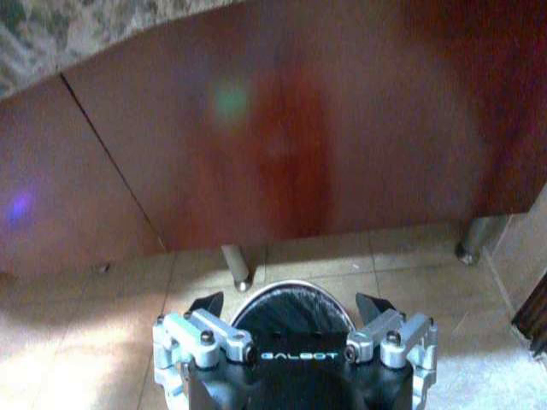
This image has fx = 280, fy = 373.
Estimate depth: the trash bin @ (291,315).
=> 0.53 m
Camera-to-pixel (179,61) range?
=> 0.40 m
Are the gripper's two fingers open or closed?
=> Open, with the fingers apart
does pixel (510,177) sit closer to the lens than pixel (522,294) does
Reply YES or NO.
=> YES
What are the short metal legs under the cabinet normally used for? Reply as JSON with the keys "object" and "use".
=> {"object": "metal legs", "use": "holding the cabinet up off the floor"}
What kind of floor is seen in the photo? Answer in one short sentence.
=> The floor is covered in light beige tiles.
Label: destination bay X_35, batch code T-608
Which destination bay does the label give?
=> Bay X_35
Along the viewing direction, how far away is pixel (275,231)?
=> 0.61 m
